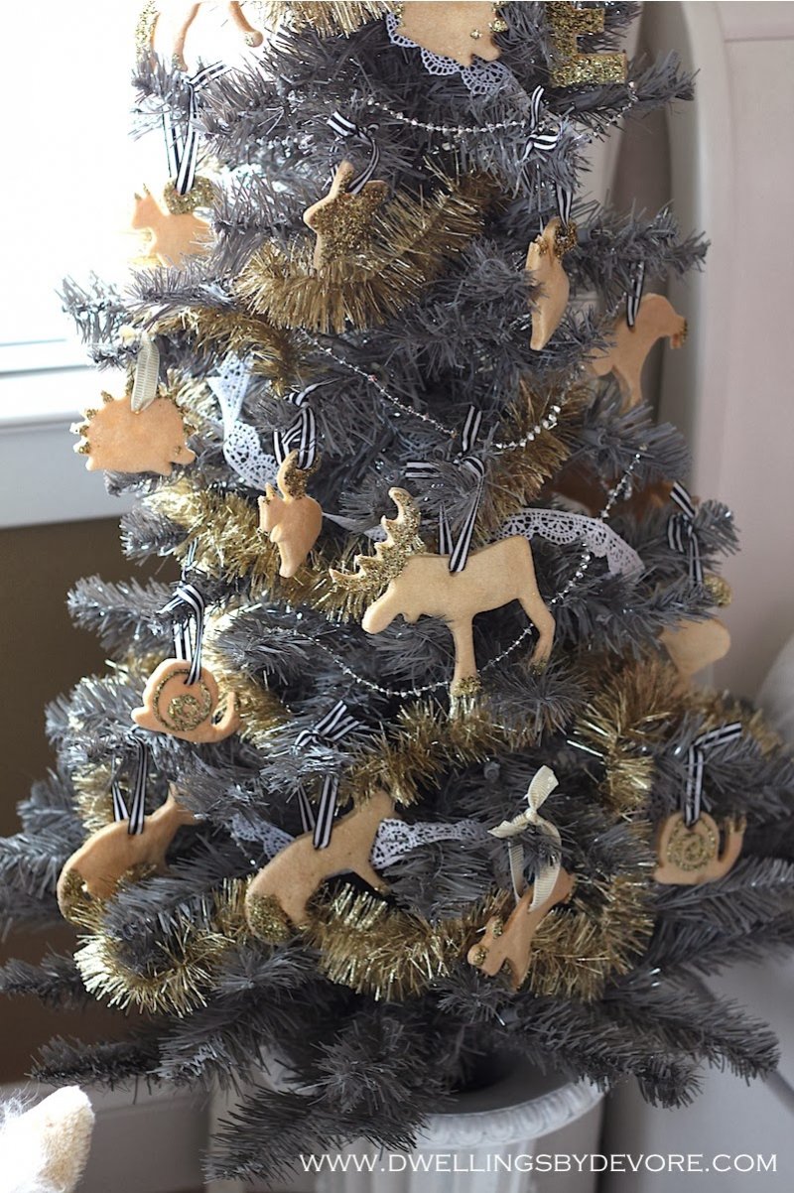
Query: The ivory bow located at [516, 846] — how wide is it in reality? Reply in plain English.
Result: Approximately 3.8 cm.
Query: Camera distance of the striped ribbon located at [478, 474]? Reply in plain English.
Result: I'd say 91.8 cm.
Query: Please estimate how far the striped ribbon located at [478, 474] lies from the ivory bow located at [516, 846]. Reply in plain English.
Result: ~21.4 cm
